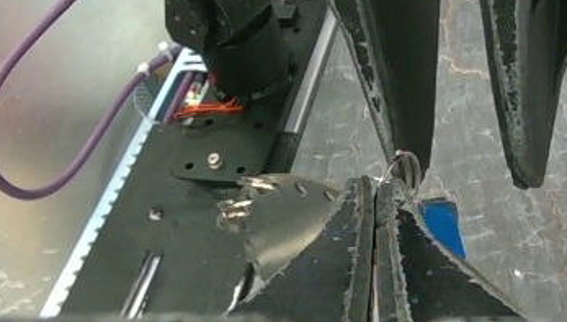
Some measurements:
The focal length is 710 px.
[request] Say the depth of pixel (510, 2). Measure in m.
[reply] 0.135 meters
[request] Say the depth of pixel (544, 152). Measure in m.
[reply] 0.153 meters
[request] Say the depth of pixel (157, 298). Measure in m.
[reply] 0.461 meters
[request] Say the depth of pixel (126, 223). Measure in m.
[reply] 0.504 meters
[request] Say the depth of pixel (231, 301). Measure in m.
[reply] 0.447 meters
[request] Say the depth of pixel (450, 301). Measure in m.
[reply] 0.083 meters
